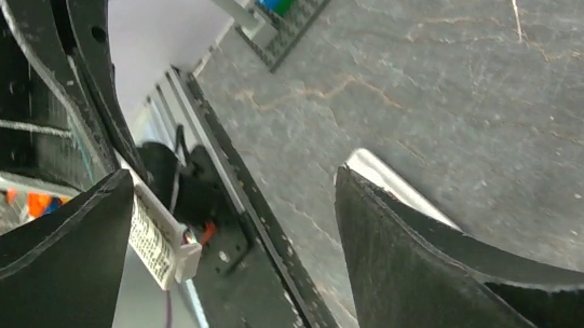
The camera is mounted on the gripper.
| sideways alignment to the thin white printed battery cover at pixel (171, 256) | left 1.8 centimeters |
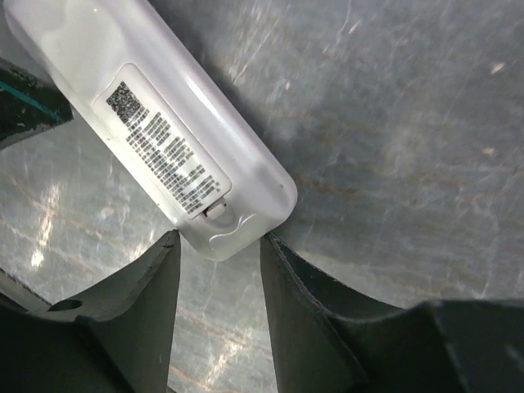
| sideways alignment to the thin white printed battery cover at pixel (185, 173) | left 1.2 centimeters |
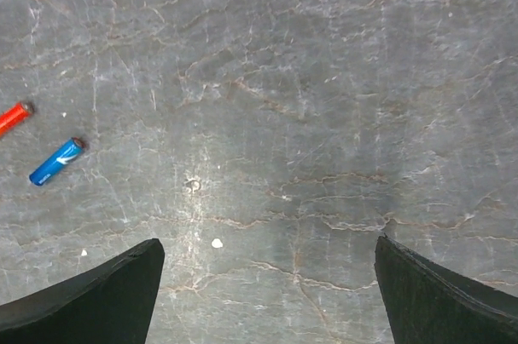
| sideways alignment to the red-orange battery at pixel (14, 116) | left 16.9 centimeters |
